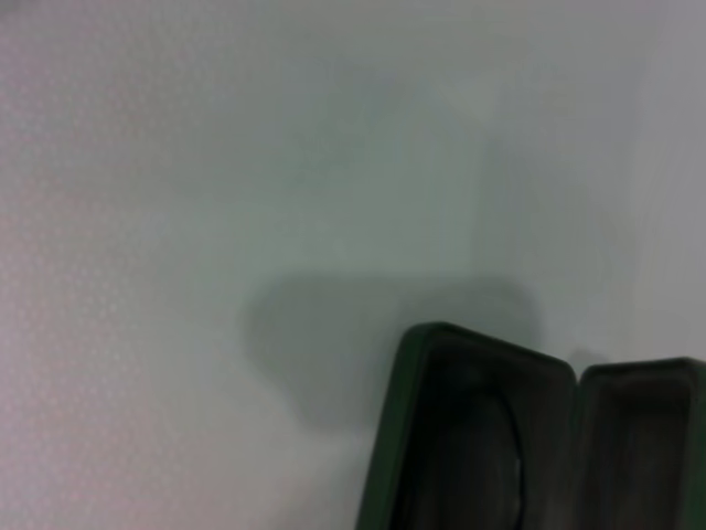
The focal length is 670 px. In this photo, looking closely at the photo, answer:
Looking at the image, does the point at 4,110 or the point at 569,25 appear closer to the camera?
the point at 4,110

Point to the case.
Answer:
(484, 441)

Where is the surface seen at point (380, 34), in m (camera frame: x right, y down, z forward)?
(0.007, -0.079, 0.230)

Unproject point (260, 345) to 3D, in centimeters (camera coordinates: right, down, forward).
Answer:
(-3.0, 2.3, 20.0)

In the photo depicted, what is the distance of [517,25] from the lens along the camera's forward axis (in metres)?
0.260

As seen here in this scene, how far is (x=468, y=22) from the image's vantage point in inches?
9.81

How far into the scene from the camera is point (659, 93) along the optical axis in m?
0.296

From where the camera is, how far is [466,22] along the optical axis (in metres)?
0.249

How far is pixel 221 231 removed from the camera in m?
0.197

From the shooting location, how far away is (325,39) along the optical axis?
219 millimetres

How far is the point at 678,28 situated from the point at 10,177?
286 mm

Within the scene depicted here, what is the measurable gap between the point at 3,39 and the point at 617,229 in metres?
0.226

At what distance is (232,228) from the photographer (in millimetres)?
199

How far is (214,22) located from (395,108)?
0.212ft

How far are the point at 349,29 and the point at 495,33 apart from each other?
0.063 m

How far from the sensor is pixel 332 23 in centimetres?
22.1
